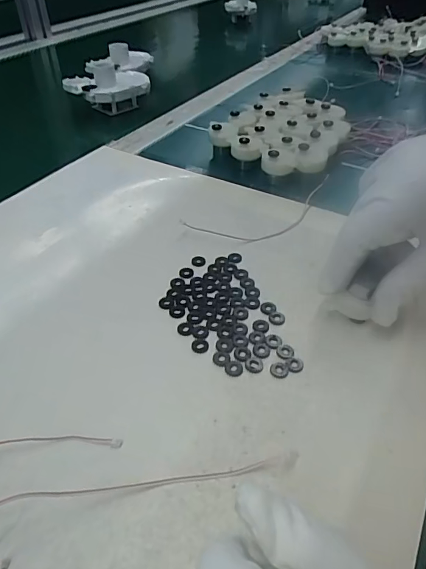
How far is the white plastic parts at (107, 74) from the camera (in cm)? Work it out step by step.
Edge pixels: (61, 81), (150, 81)
True span: about 12.2 cm
Apparent span = 150 - 61 = 89 px
Focal length: about 410 px
Distance = focal length * true span / apparent span = 410 * 12.2 / 89 = 56.2 cm
